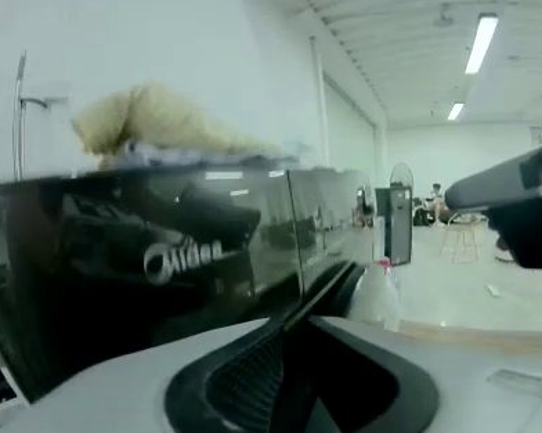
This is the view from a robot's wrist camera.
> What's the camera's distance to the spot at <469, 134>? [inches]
The camera is 145.9 inches from the spot at <469, 134>.
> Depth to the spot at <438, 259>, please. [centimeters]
About 232.9 centimeters from the camera.
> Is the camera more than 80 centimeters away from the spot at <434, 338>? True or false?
true
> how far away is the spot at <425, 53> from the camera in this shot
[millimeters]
It's roughly 1949 millimeters from the lens.
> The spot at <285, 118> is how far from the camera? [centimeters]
146.9 centimeters, roughly.
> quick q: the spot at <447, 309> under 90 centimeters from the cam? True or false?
false
